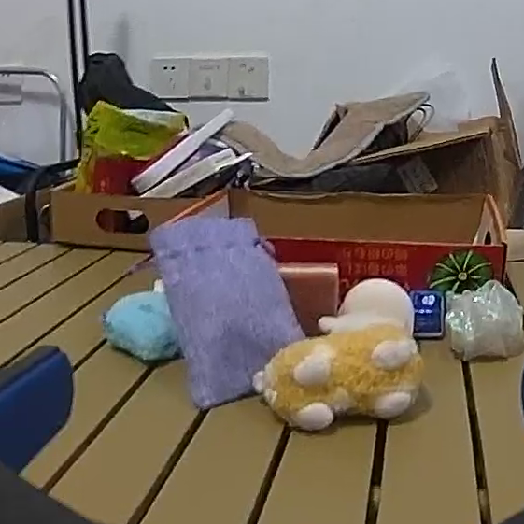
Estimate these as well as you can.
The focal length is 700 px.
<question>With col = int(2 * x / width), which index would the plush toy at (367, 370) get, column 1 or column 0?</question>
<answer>Column 1</answer>
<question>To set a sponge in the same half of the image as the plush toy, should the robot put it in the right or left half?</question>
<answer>Right</answer>
